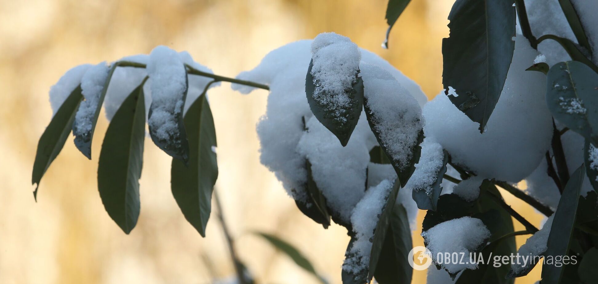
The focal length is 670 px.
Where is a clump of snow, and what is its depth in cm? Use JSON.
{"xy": [293, 128], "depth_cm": 49.7}
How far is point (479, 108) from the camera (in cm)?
36.5
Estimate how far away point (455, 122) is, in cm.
43.8
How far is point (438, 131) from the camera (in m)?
0.44
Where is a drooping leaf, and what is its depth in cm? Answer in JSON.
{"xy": [124, 161], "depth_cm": 49.4}
